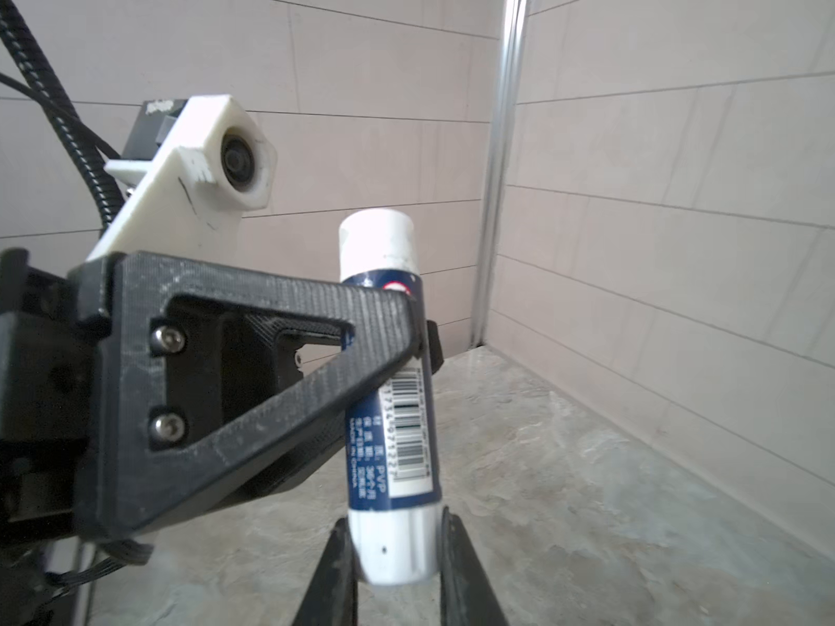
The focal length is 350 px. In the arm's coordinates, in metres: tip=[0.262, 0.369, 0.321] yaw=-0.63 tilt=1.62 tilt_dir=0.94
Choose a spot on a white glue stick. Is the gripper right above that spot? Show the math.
White glue stick: pixel (394, 516)
Spot straight below the gripper: (397, 539)
Offset right in the picture ≈ -0.001 m
Offset up in the picture ≈ -0.007 m, ignoring height (the point only appears above the landing spot because of the viewpoint)
Picture right, in the arm's axes = (cos(yaw), sin(yaw)) = (cos(-0.63), sin(-0.63)) = (0.808, -0.589)
Picture up, in the arm's axes = (-sin(yaw), cos(yaw)) = (0.589, 0.808)
Move = offset right × picture right + offset up × picture up = -0.001 × (0.808, -0.589) + (-0.007) × (0.589, 0.808) = (-0.005, -0.005) m
Target = tip + move = (0.262, 0.369) + (-0.005, -0.005) = (0.257, 0.364) m
Distance to move = √((-0.005)² + (-0.005)²) = 0.007 m
Lined up (within 0.02 m)? 0.007 < 0.02, so yes
